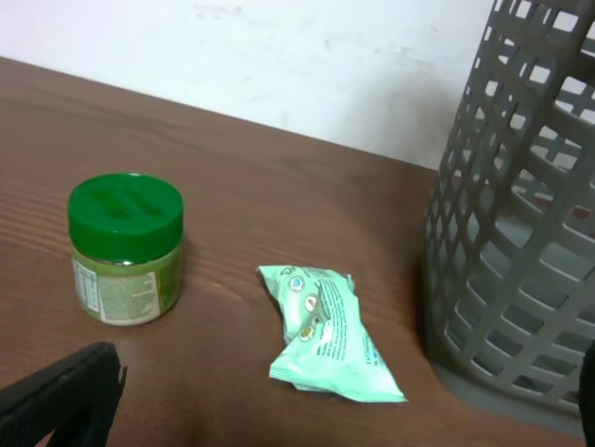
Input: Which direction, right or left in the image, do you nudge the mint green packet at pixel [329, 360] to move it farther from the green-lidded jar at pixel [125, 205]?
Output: right
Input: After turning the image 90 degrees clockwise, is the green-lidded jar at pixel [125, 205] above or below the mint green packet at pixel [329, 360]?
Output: above
